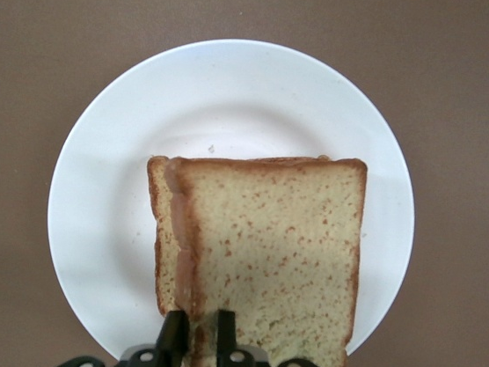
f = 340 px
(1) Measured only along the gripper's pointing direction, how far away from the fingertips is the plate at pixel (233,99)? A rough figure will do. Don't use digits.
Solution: Six centimetres
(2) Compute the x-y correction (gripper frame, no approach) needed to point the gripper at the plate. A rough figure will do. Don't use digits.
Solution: Two centimetres right / twelve centimetres up
